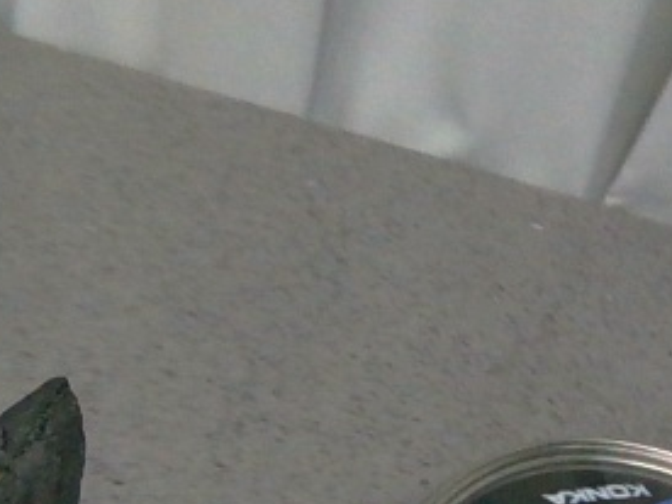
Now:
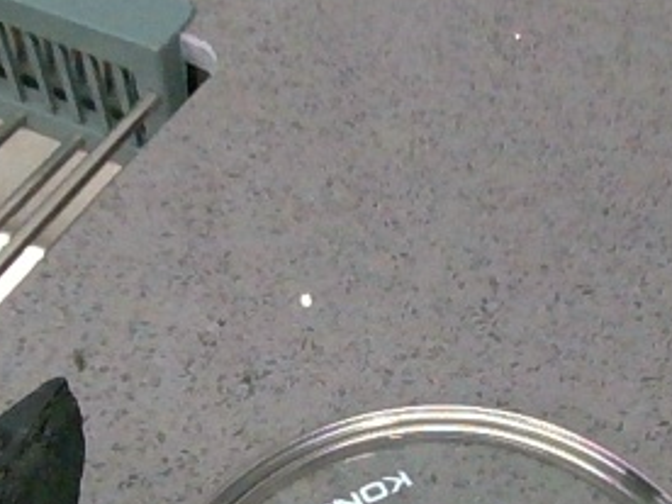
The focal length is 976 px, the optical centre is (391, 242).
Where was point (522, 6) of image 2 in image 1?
[145, 159]
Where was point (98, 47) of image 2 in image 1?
out of view
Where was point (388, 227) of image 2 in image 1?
[14, 334]
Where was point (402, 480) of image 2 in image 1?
out of view
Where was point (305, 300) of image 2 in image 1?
out of view
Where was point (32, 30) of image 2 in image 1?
out of view
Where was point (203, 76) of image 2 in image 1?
out of view
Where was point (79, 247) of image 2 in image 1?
out of view
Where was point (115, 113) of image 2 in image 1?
out of view
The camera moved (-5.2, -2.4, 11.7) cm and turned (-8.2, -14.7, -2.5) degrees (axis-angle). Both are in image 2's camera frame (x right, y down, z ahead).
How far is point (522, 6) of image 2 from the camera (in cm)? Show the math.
In image 1: (145, 159)
Lens distortion: small
Corrected for the turn = (145, 159) rotated by (8.2, 14.7, 2.5) degrees = (405, 14)
Disparity in x = 405 - 522 = -117 px
Pixels from centre = 405 - 391 = 14 px
Depth = (focal length × move right - pixels from centre × move ahead) / disparity = (976 × (-5.2) - 14 × 11.7) / (-117) = (-5075.2 - 163.8) / (-117) = -5239 / (-117) = 44.8 cm
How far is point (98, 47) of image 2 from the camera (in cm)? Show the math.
In image 1: out of view, so can't triangulate
Estimated depth ≈ 42.3 cm
